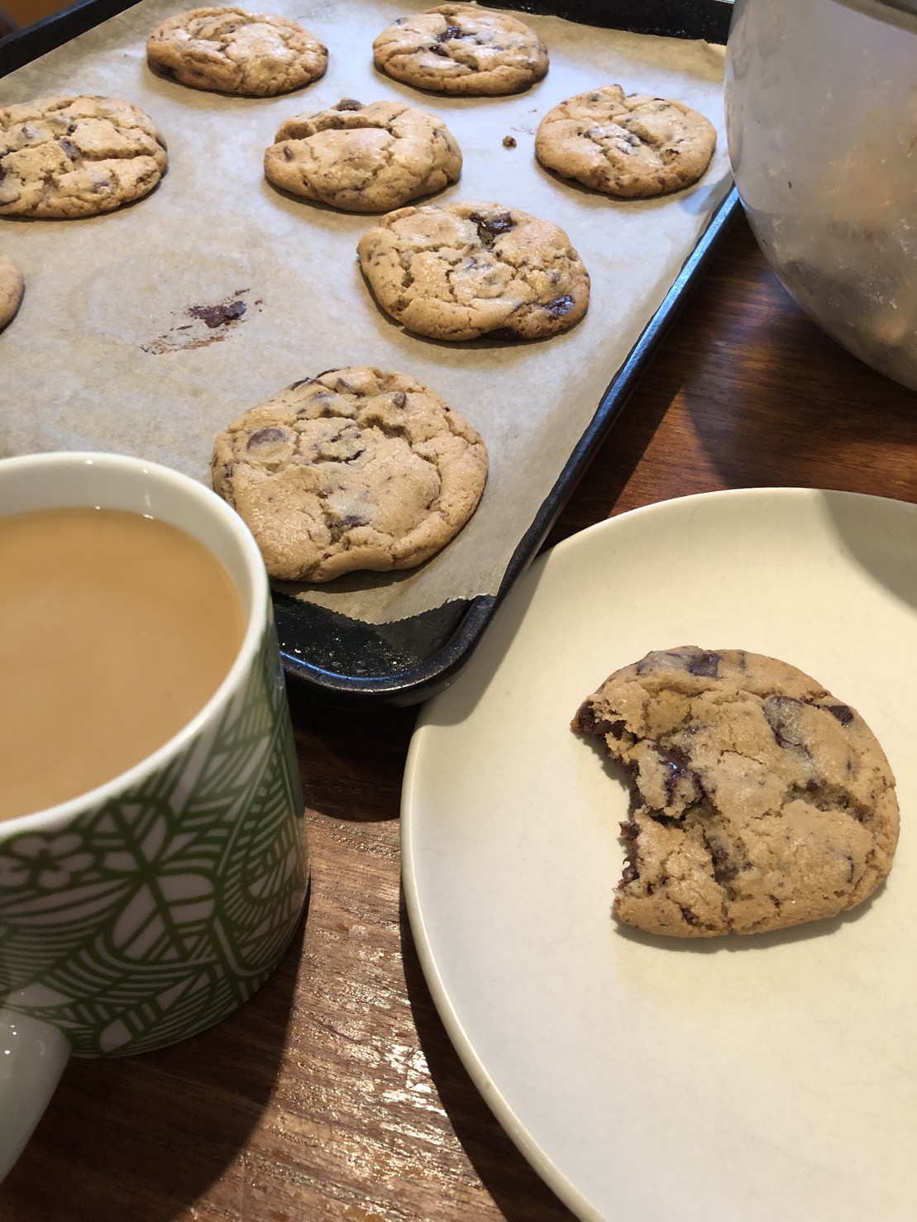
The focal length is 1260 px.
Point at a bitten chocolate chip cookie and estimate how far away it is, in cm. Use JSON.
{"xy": [741, 794], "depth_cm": 29.6}
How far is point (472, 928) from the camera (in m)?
0.283
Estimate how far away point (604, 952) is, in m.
0.285
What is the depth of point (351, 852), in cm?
31.0
